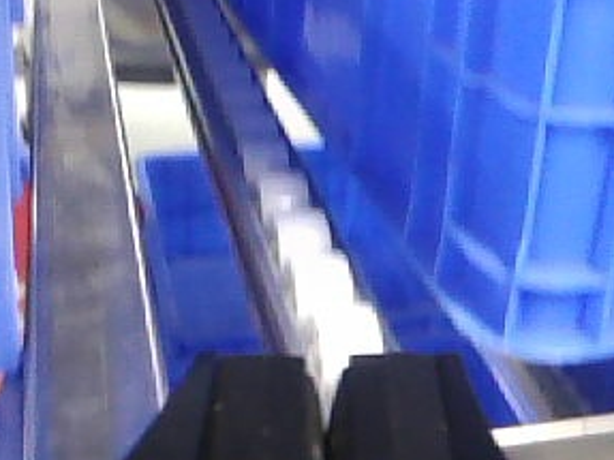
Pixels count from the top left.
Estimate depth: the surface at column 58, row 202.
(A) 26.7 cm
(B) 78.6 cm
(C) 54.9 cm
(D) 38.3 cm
D
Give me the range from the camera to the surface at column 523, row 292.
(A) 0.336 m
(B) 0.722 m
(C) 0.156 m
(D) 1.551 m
A
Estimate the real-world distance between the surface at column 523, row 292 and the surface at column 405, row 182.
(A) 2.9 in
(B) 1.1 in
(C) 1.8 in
A
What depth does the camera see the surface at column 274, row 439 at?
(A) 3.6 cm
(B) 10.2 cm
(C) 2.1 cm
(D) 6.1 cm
B
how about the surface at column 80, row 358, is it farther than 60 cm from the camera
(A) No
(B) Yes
A
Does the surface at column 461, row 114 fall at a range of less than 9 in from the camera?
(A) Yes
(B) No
B
